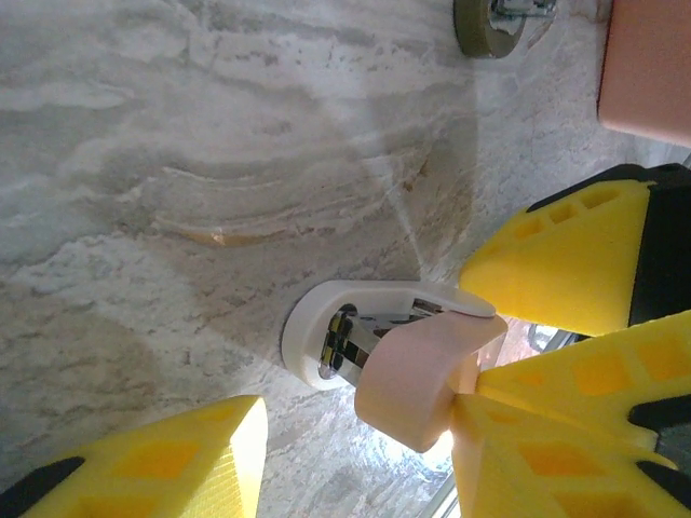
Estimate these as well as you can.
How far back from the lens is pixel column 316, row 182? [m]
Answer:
Roughly 0.095 meters from the viewpoint.
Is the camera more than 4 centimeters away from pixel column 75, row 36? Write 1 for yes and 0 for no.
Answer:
1
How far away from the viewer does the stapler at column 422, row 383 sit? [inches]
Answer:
Maybe 3.4 inches.
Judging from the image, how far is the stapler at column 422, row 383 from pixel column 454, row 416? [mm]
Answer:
approx 11 millimeters
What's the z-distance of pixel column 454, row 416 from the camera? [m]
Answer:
The camera is 0.088 meters from pixel column 454, row 416.
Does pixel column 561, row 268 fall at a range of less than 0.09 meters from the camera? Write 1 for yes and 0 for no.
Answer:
0
